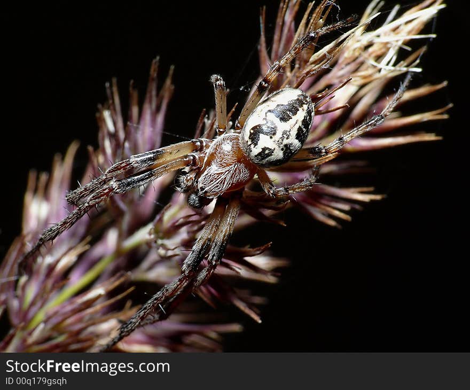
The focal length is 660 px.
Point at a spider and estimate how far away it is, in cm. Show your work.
Position in the image: (223, 171)
Edges: (23, 265), (407, 75)
Size in the image = √((407 − 23)² + (265 − 75)²) = 428 px
Real size ≈ 2.2 cm
Distance from the camera = focal length × real size / size in the image = 660 × 2.2 / 428 = 3.4 cm
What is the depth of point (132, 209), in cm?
3.6
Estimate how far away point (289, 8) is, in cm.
3.2
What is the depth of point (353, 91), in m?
0.033
